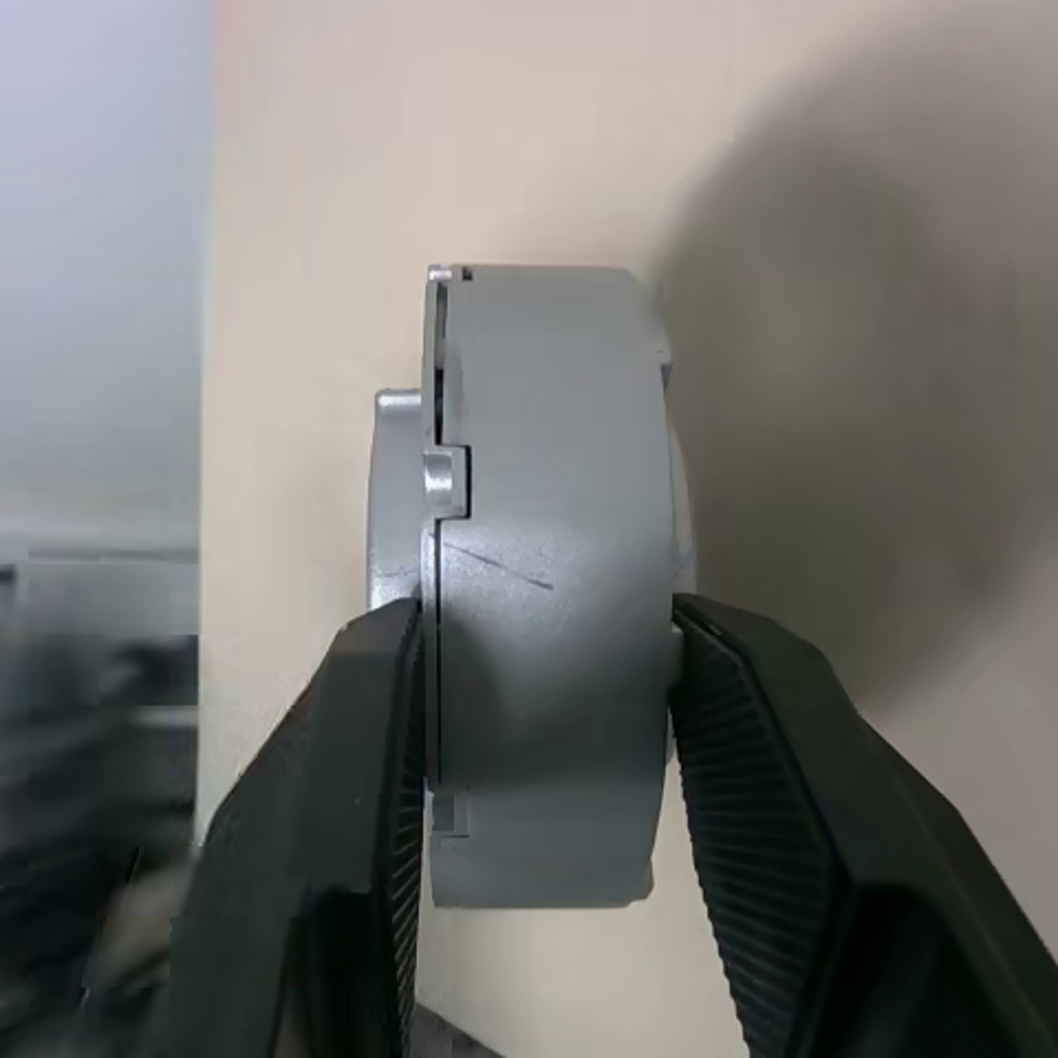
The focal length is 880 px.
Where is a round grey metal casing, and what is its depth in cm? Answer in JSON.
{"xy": [523, 512], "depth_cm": 8.5}
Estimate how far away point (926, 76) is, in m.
0.12
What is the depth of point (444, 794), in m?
0.09
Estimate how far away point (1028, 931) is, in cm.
5.8
